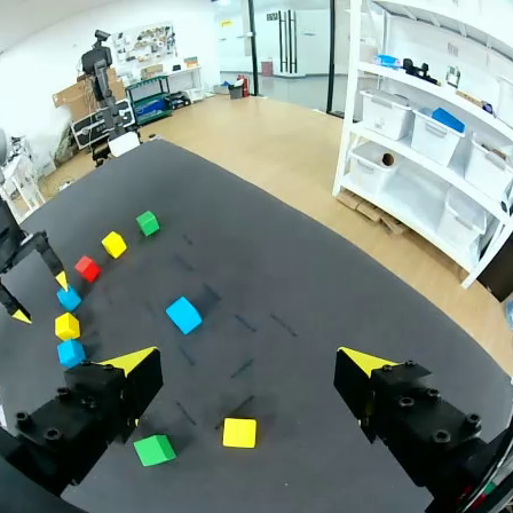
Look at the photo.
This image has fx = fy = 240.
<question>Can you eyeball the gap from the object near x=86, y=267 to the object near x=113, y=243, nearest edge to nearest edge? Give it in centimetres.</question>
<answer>3.2 centimetres.</answer>
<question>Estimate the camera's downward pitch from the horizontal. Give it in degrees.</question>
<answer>51 deg.</answer>
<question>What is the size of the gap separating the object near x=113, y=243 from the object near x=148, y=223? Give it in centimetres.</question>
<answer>3.6 centimetres.</answer>
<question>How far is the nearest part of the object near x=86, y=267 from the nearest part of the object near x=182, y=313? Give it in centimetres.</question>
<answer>17.7 centimetres.</answer>
